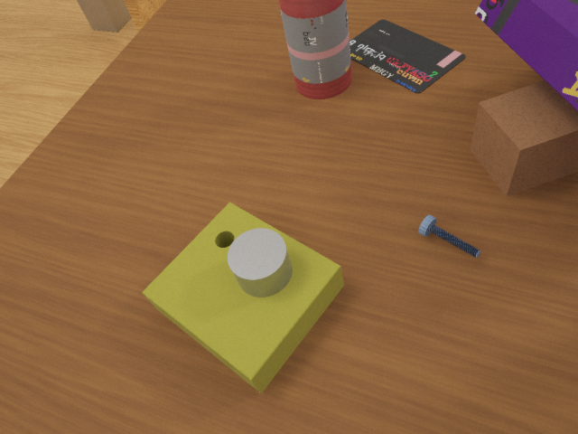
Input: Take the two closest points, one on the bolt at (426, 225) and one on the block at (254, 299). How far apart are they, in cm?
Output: 5 centimeters
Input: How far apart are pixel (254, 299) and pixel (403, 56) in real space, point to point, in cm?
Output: 23 centimeters
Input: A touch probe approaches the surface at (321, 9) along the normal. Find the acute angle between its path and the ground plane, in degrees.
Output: 0°
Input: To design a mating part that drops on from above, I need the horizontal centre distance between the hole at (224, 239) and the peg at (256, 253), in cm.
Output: 3 centimeters
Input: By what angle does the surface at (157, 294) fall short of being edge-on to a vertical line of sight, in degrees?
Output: 90°
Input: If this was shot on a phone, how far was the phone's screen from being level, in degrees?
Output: 37°
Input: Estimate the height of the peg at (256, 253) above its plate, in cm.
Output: 2 centimeters
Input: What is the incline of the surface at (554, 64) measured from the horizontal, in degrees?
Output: 64°
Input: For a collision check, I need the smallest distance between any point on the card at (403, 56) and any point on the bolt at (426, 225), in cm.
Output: 11 centimeters
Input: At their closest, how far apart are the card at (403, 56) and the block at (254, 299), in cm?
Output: 16 centimeters
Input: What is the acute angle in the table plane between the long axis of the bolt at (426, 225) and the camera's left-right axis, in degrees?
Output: 43°
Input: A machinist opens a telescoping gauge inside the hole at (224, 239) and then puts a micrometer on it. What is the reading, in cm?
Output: 1 centimeter
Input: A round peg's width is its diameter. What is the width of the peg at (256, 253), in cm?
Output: 3 centimeters
